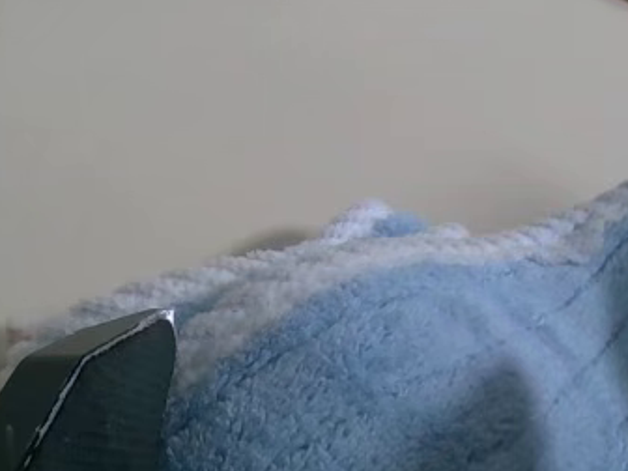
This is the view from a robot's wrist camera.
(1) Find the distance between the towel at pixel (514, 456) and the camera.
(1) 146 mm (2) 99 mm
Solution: 2
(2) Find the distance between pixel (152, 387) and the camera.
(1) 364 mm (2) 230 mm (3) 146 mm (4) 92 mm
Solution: 4
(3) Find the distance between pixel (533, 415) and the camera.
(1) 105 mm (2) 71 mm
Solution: 1
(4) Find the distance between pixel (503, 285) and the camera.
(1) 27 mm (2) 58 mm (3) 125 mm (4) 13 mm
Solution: 3
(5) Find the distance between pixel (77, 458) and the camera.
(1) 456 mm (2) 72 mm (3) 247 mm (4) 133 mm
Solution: 2
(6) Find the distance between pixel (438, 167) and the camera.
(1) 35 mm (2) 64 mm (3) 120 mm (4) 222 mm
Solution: 4
